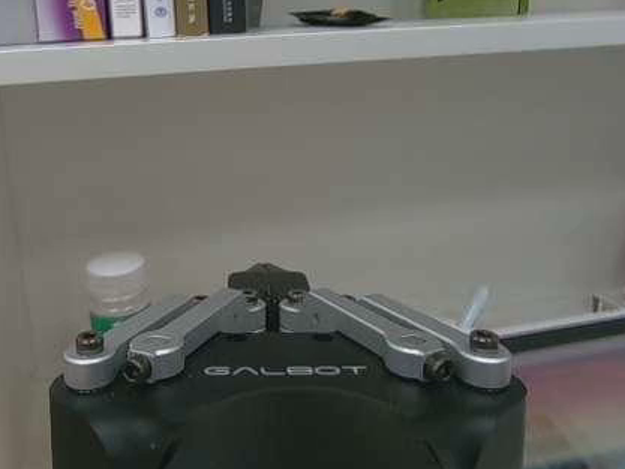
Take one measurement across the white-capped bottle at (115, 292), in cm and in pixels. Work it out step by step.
Physical size ~ 3.3 cm
Edges: (89, 294), (146, 290)
Apparent size = sqrt((146 - 89)**2 + (294 - 290)**2) = 57 px
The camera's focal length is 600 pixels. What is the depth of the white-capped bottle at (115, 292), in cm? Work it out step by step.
Distance = focal length * physical size / apparent size = 600 * 3.3 / 57 = 34.7 cm
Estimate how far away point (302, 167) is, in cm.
57.2
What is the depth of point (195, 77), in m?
0.53
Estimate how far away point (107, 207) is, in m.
0.54
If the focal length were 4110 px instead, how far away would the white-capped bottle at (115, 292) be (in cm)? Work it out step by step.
Distance = focal length * physical size / apparent size = 4110 * 3.3 / 57 = 237.9 cm
